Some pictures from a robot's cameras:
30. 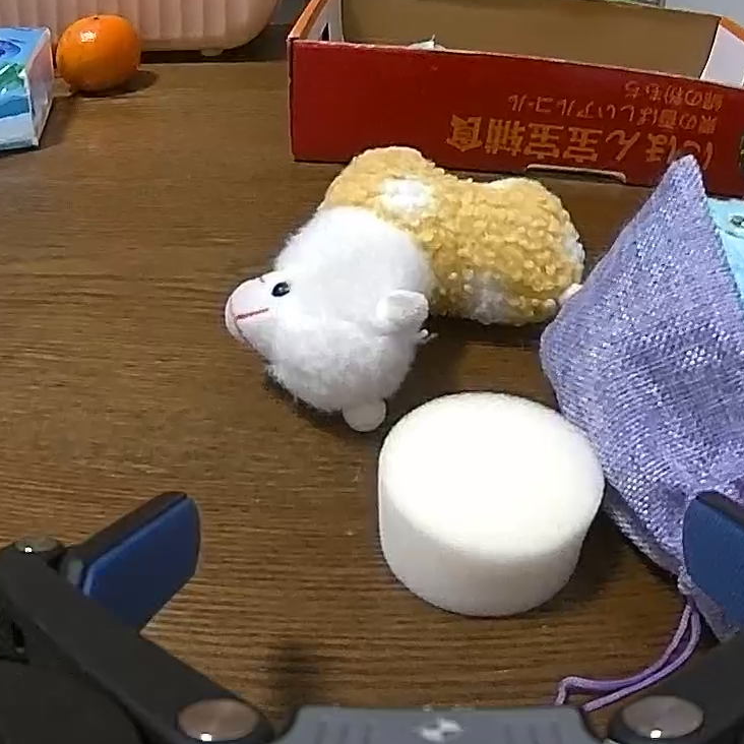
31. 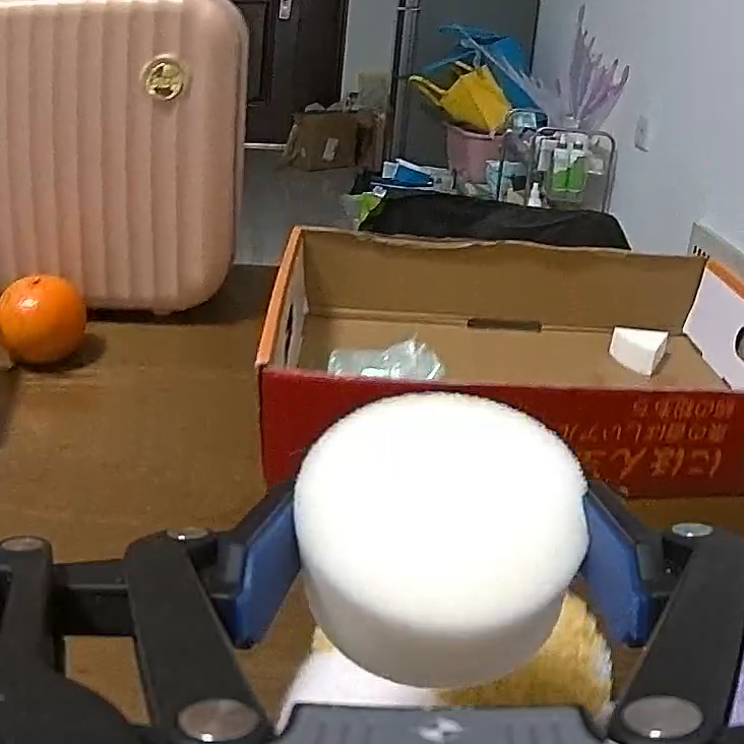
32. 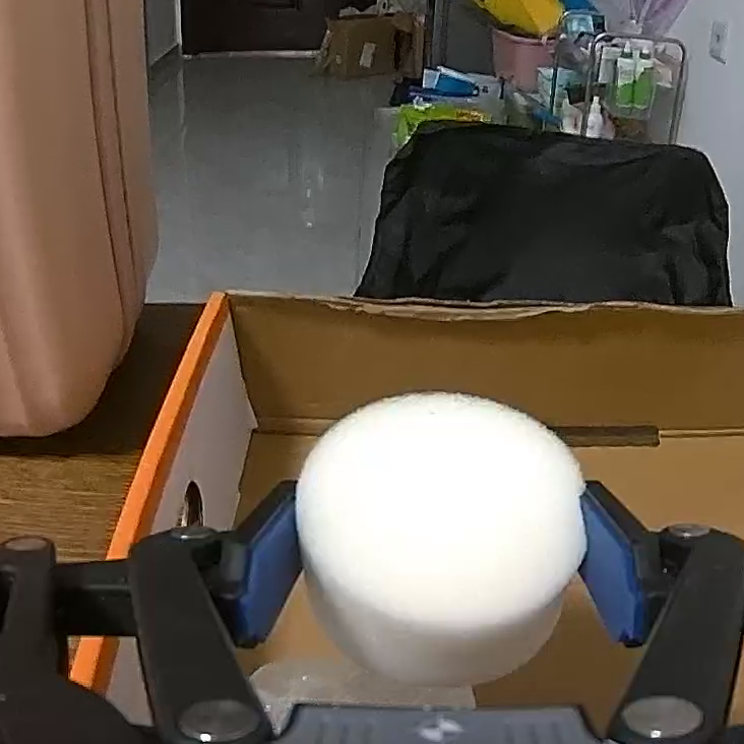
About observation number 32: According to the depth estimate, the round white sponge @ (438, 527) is 12.1 cm from the camera.
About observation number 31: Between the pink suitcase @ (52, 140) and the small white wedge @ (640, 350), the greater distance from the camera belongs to the small white wedge.
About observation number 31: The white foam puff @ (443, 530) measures 5.0 cm across.
